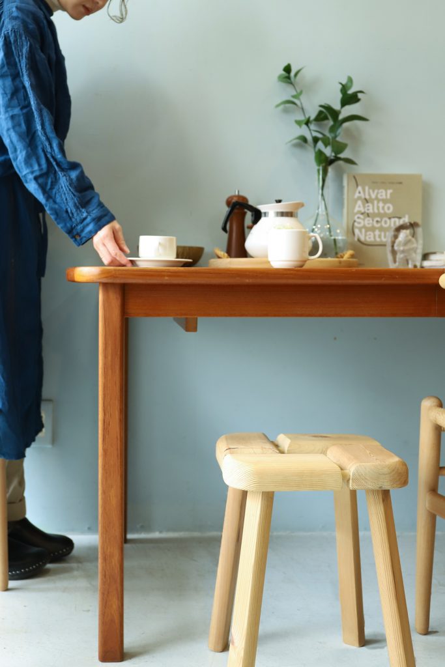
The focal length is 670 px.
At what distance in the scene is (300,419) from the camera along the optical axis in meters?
1.92

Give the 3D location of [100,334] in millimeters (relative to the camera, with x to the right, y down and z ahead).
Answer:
(-219, 2, 1204)

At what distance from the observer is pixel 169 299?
3.99ft

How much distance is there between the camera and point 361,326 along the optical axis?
1912mm

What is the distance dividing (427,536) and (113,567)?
1.98 feet

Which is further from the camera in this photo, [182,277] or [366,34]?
[366,34]

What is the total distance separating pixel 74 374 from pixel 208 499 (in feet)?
1.69

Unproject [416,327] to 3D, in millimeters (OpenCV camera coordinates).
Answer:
(555, -18, 1927)

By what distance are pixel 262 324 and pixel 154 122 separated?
2.07 feet

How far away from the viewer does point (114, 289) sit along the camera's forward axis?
1190 mm

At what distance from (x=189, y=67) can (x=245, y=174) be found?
1.07 ft

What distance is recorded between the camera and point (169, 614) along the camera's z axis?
4.62ft

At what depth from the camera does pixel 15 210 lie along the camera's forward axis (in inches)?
60.1

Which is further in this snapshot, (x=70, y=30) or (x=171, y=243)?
(x=70, y=30)

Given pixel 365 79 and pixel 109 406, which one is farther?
pixel 365 79

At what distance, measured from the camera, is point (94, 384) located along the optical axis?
6.19 feet

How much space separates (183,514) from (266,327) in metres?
0.58

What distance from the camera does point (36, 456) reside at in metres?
1.88

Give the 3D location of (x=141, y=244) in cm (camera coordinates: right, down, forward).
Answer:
(-16, -17, 129)

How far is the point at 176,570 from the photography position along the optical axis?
164 centimetres

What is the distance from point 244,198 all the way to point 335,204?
0.28 m
